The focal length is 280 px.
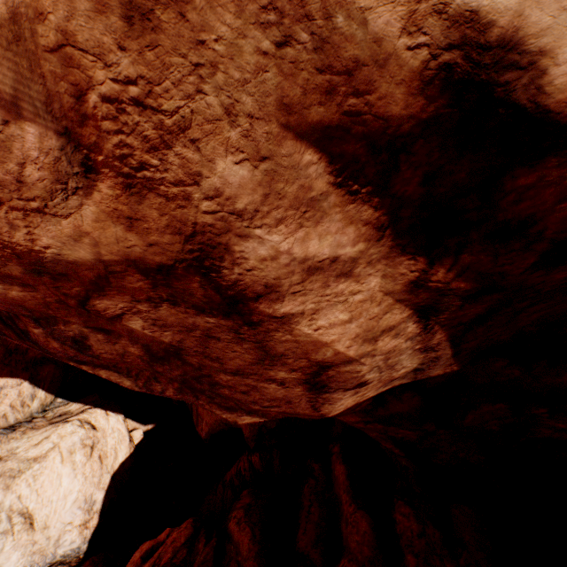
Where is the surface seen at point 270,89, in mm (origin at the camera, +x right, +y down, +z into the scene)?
(-58, -882, 1286)

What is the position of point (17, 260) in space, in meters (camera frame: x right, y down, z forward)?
(-1.72, -0.15, 1.83)

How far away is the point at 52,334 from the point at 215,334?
1857 mm

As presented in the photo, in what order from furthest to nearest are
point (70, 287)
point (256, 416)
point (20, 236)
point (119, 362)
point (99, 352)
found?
point (256, 416) > point (119, 362) > point (99, 352) > point (70, 287) > point (20, 236)

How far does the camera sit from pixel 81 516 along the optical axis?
866 cm

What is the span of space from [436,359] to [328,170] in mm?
2859

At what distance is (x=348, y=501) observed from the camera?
6.61 m

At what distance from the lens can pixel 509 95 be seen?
123 centimetres

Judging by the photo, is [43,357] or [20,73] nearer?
[20,73]

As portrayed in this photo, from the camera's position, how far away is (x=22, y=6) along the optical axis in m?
1.03

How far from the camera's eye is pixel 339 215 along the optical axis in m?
1.76

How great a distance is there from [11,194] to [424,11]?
212cm

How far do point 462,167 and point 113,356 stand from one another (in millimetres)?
3765

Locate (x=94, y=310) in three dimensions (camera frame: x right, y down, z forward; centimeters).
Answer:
(-158, 23, 237)

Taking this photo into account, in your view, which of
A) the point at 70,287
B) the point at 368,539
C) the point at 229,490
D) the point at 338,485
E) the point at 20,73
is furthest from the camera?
the point at 229,490

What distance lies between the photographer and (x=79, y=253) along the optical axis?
1.78 m

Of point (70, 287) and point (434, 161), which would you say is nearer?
point (434, 161)

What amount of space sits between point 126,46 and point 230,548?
875 cm

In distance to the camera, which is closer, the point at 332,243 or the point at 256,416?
the point at 332,243

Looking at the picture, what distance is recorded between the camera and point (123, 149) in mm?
1372

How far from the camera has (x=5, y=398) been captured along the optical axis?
908 cm

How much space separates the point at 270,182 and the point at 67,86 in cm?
96

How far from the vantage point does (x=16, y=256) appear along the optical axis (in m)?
1.80
